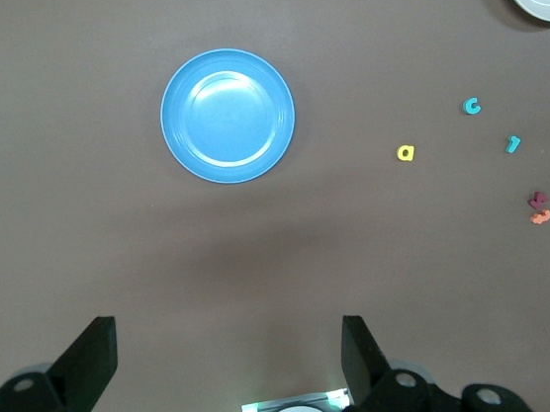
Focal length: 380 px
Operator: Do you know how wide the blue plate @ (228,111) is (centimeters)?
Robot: 19.6 centimetres
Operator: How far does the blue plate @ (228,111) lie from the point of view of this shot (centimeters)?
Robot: 58.5 centimetres
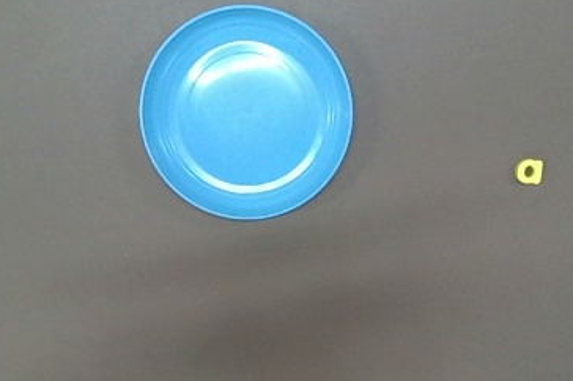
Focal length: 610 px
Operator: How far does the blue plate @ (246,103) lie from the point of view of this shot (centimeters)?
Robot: 58.4 centimetres
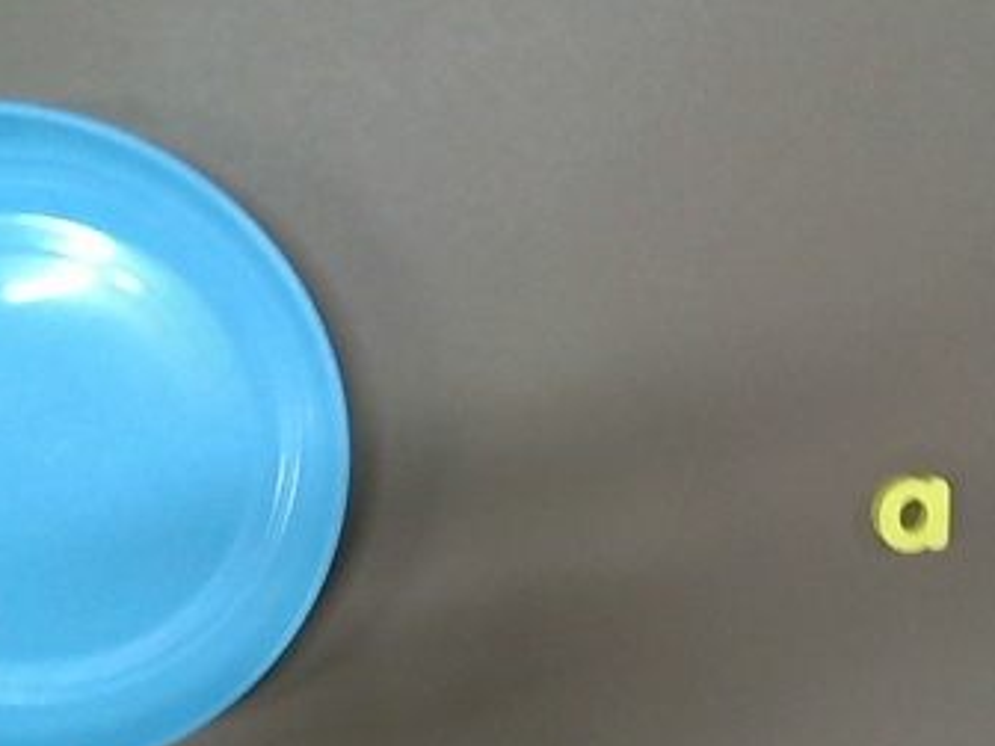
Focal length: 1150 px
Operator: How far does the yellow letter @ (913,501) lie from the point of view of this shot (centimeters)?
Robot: 39.0 centimetres
